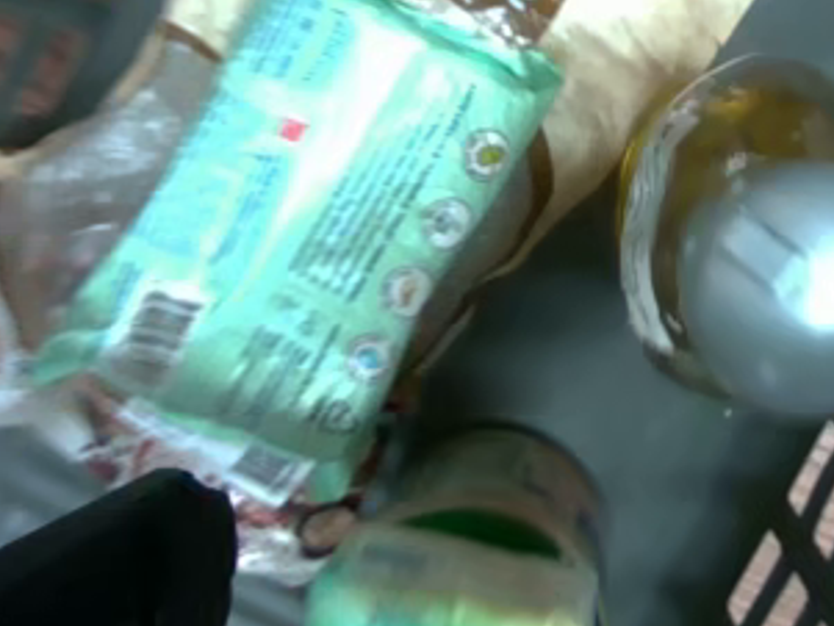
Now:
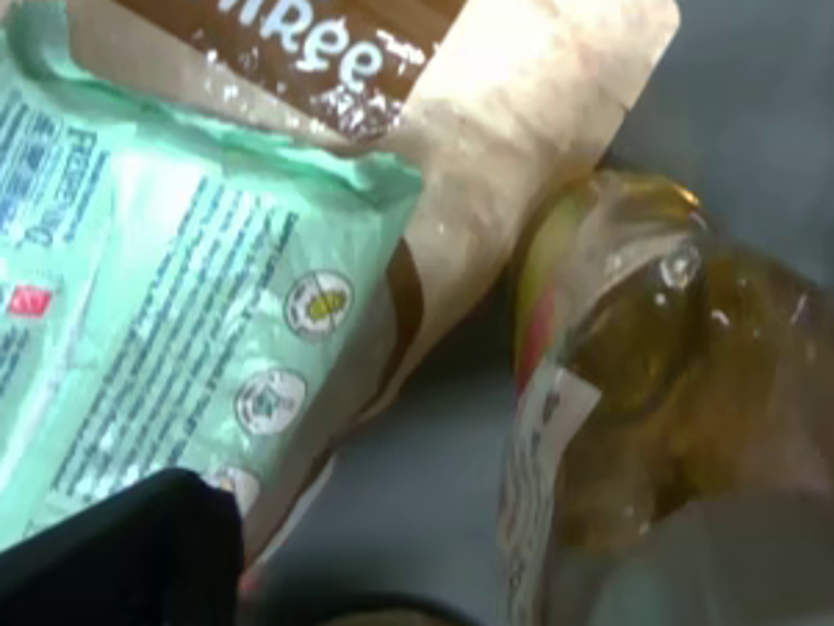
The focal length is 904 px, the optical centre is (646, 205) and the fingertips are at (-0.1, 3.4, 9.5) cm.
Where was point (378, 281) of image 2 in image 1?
[524, 150]
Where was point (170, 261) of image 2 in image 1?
[386, 110]
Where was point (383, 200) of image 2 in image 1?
[535, 85]
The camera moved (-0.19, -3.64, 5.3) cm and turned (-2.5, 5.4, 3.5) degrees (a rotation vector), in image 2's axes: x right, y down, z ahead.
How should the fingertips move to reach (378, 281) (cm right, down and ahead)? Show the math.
In image 1: (524, 150)
Lens distortion: small
With the camera's turn undone = (524, 150) rotated by (2.5, -5.4, -3.5) degrees = (431, 119)
Parallax in y = 119 − 281 = -162 px
Pixels from centre = 119 − 205 = -86 px
Depth = (focal length × move down − pixels from centre × move ahead) / parallax = (904 × (-3.64) − (-86) × 5.3) / (-162) = (-3290.56 − (-455.8)) / (-162) = -2834.76 / (-162) = 17.5 cm
Right of the camera = (x − centre x) × depth / focal length = (378 − 646) × 17.5 / 904 = -5.2 cm
Down from the camera = (y − centre y) × depth / focal length = (281 − 205) × 17.5 / 904 = 1.5 cm
From the fingertips = (right, down, depth) − fingertips = (-5.2, 1.5, 17.5) − (-0.1, 3.4, 9.5) = (-5.1, -1.9, 8.0) cm
Would the fingertips close on that exact spot? no
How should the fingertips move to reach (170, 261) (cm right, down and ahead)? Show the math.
In image 1: (386, 110)
Lens distortion: small
With the camera's turn undone = (386, 110) rotated by (2.5, -5.4, -3.5) degrees = (282, 85)
Parallax in y = 85 − 261 = -176 px
Pixels from centre = 85 − 205 = -120 px
Depth = (focal length × move down − pixels from centre × move ahead) / parallax = (904 × (-3.64) − (-120) × 5.3) / (-176) = (-3290.56 − (-636)) / (-176) = -2654.56 / (-176) = 15.1 cm
Right of the camera = (x − centre x) × depth / focal length = (170 − 646) × 15.1 / 904 = -8.0 cm
Down from the camera = (y − centre y) × depth / focal length = (261 − 205) × 15.1 / 904 = 0.9 cm
From the fingertips = (right, down, depth) − fingertips = (-8.0, 0.9, 15.1) − (-0.1, 3.4, 9.5) = (-7.9, -2.5, 5.6) cm
Would the fingertips close on that exact spot? no
